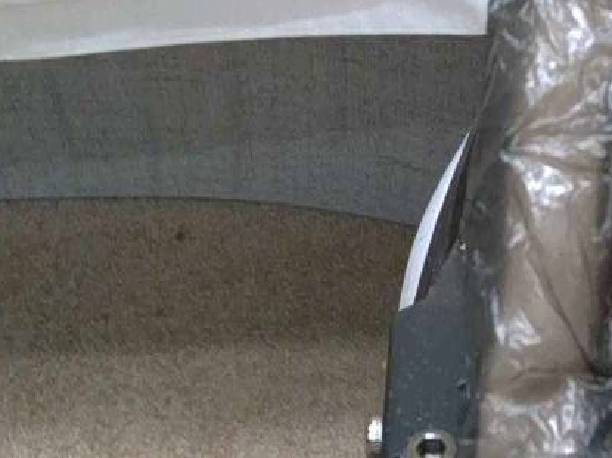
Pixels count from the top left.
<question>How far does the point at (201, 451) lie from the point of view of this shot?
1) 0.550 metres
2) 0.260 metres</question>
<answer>1</answer>
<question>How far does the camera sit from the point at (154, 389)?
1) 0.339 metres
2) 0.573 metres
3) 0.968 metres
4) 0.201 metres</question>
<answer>2</answer>
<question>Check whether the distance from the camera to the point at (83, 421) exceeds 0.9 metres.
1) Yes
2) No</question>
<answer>2</answer>
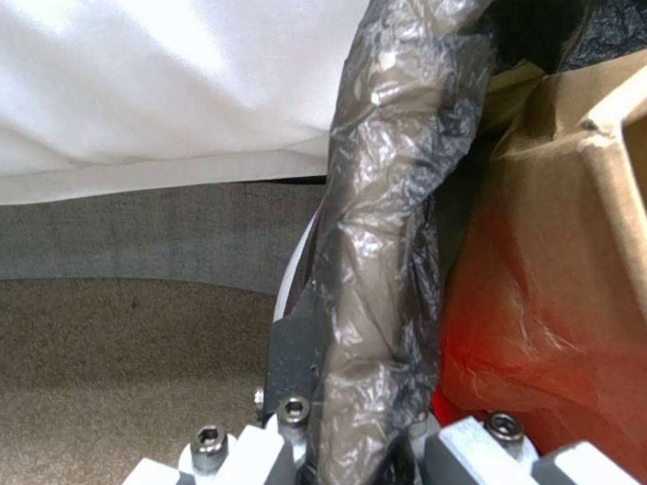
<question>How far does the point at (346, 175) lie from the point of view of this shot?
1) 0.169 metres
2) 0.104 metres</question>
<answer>2</answer>
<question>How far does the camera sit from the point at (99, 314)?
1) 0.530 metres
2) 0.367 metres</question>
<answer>1</answer>
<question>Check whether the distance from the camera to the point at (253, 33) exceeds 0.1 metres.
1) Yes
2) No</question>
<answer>1</answer>
